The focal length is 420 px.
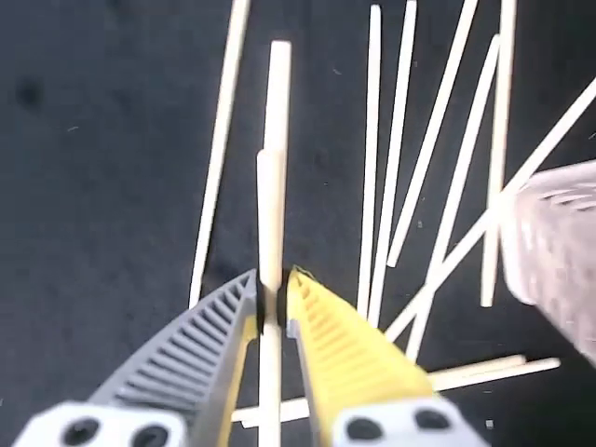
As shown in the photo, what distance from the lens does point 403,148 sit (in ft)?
0.75

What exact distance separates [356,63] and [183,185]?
11.8 cm

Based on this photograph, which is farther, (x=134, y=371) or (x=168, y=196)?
(x=168, y=196)

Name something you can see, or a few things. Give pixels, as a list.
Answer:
- single chopstick (268, 213)

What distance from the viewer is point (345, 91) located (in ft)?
0.73

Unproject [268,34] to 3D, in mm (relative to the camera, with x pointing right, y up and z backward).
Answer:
(-15, 99, -222)

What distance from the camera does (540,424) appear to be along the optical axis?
9.82 inches

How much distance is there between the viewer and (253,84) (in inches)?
9.04

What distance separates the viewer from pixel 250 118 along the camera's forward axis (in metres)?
0.23

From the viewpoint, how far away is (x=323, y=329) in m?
0.11

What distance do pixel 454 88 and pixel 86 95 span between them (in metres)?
0.20

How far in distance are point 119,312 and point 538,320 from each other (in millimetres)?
253

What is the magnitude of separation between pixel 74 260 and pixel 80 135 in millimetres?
78

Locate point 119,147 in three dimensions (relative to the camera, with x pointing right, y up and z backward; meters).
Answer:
(-0.104, 0.044, -0.247)

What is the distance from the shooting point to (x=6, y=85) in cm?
24.5

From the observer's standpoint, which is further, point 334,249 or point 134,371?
point 334,249

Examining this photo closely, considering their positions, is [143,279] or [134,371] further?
[143,279]

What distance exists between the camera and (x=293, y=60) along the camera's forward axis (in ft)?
0.74
